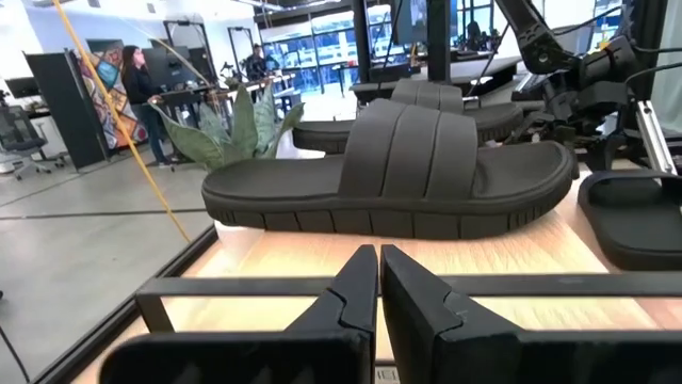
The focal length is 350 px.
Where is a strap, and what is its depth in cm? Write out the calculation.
Position in the image: (412, 143)
Opposite edges: (347, 145), (474, 166)
Size in pixels = √((474 - 347)² + (166 - 145)²) = 129 px
Real size ≈ 7.1 cm
Distance from the camera = focal length · real size / size in pixels = 350 · 7.1 / 129 = 19.3 cm
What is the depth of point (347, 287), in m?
0.074
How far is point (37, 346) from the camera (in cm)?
170.7
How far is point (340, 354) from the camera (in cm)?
3.5
